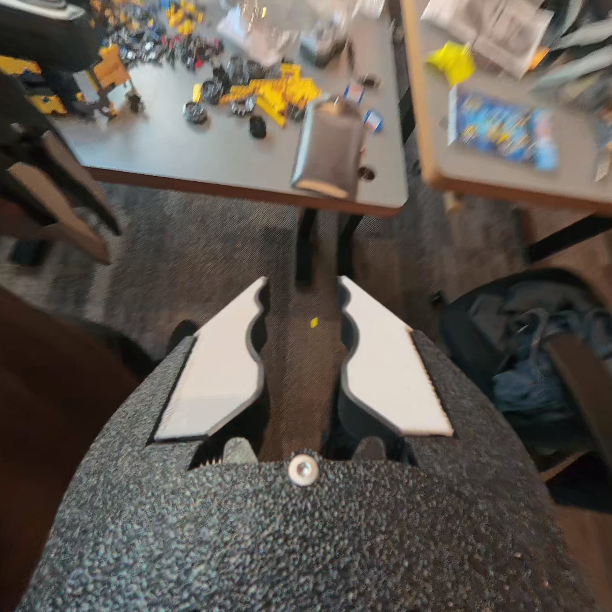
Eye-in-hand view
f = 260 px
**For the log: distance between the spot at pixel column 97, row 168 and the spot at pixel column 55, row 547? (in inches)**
19.8 in

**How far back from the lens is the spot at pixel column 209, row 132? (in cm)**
43.7 cm

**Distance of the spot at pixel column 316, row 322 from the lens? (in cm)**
108.7 cm

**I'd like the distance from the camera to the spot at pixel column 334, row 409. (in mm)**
954 mm

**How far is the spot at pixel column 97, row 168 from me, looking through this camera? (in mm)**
387 mm

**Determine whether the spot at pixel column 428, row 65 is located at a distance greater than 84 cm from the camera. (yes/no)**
no

